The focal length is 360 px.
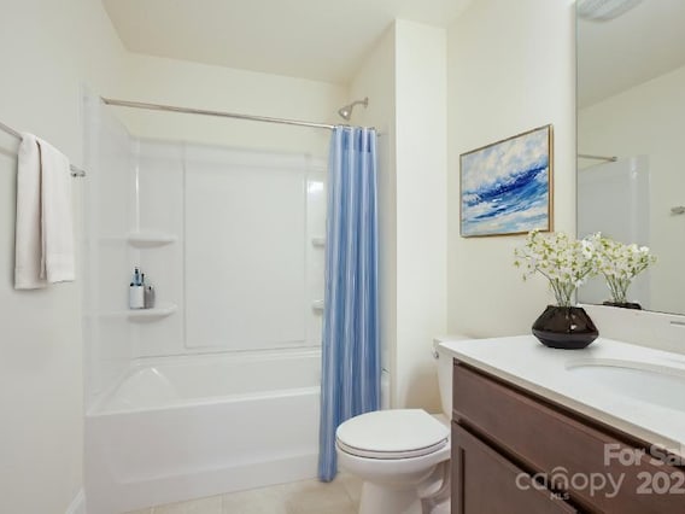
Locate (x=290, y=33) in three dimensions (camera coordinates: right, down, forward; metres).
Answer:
(-0.32, -1.35, 2.15)

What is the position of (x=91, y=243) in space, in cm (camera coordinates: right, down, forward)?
(-126, -7, 178)

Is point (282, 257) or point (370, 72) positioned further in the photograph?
point (282, 257)

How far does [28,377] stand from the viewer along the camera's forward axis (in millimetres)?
1250

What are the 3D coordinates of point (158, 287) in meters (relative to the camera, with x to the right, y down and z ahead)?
(-1.29, 0.22, 2.49)

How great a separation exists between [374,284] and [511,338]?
0.87 meters

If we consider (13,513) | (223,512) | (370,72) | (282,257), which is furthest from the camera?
(282,257)

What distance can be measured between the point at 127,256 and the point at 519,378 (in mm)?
2383

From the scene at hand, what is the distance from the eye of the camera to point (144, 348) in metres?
2.45

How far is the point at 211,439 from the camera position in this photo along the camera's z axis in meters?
1.85

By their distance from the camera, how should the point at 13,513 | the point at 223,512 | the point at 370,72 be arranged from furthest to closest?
the point at 370,72
the point at 223,512
the point at 13,513

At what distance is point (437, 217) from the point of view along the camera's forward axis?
6.71ft

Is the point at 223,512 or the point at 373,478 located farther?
the point at 223,512

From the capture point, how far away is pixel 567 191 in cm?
138

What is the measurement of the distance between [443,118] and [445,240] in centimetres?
70

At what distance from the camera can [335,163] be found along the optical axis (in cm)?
201

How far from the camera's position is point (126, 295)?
2.31 m

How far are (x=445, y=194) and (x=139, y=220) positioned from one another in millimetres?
2047

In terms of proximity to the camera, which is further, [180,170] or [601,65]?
[180,170]

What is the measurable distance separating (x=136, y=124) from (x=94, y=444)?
195 cm

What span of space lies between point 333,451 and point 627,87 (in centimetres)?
209

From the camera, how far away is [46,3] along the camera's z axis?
1341mm

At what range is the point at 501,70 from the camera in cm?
167
